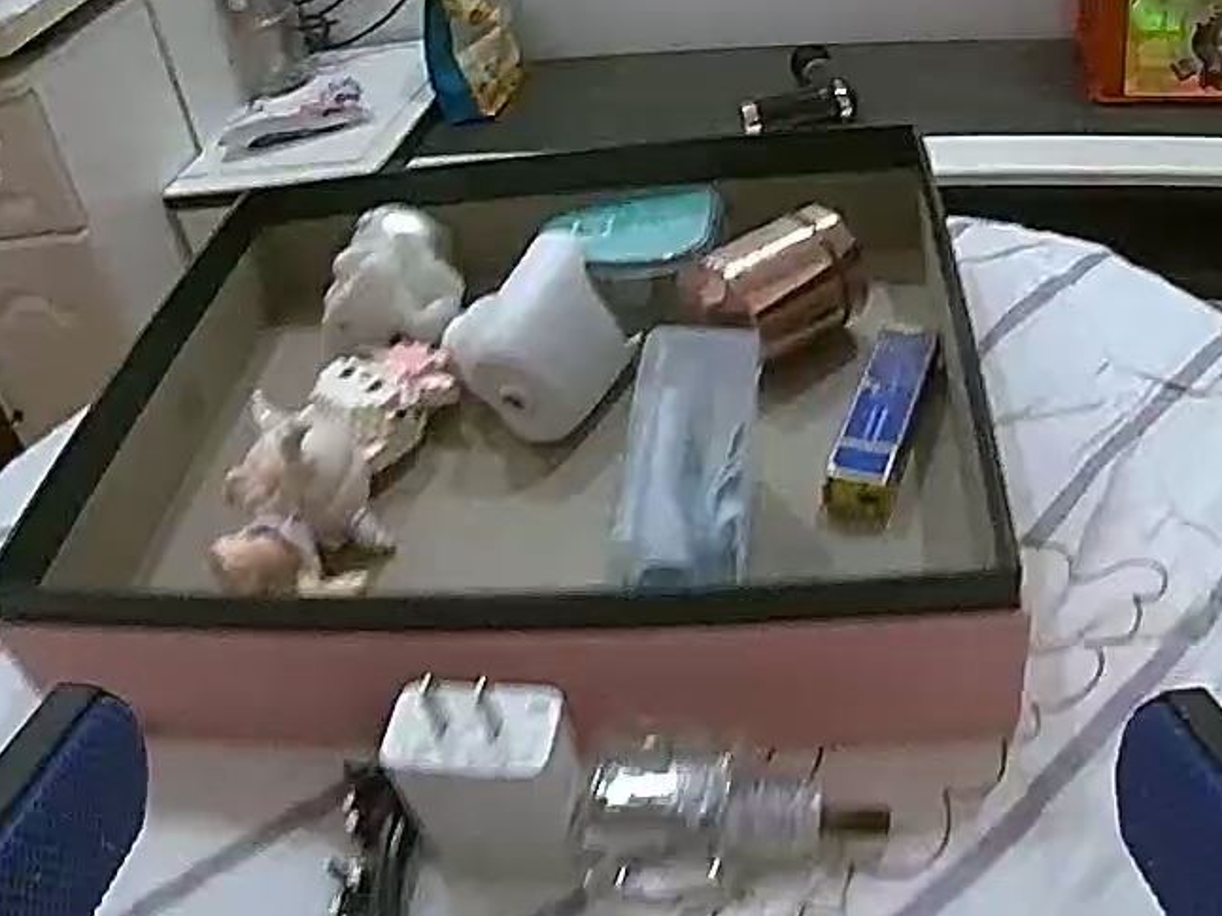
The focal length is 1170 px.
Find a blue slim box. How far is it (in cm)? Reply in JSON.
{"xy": [884, 418], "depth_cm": 34.9}
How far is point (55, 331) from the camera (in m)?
1.321
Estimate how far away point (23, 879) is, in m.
0.080
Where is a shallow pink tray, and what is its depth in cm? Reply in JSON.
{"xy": [221, 675], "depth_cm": 29.1}
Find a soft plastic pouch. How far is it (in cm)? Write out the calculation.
Location: (690, 484)
Edges: (621, 455), (755, 464)
Size in the image = √((755 - 621)² + (464 - 455)²) = 134 px
True size ≈ 3.3 cm
Depth = focal length × true size / size in the image = 1170 × 3.3 / 134 = 28.8 cm
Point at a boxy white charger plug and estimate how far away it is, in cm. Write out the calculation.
Location: (482, 767)
Edges: (388, 777), (586, 789)
Size in the image = √((586 - 388)² + (789 - 777)²) = 198 px
True size ≈ 4.5 cm
Depth = focal length × true size / size in the image = 1170 × 4.5 / 198 = 26.6 cm
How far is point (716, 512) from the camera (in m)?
0.269
